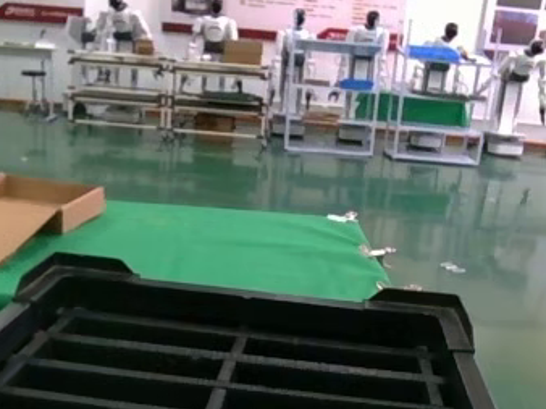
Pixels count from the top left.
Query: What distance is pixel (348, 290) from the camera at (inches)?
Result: 40.6 in
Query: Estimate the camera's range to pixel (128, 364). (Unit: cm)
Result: 44.4 cm
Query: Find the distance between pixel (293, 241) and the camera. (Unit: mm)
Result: 1271 mm
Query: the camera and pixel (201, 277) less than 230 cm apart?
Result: yes
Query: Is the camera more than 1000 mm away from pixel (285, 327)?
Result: no
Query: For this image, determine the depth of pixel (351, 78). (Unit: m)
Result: 6.768 m
